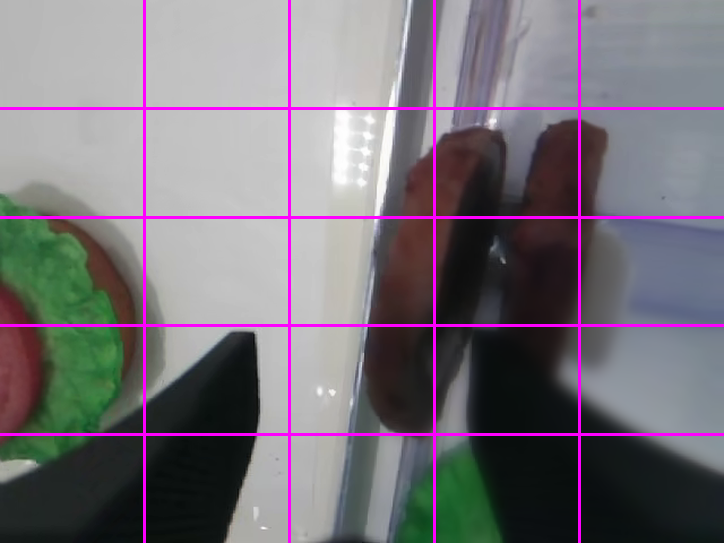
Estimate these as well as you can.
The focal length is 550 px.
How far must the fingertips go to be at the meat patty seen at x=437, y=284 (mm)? approx. 25 mm
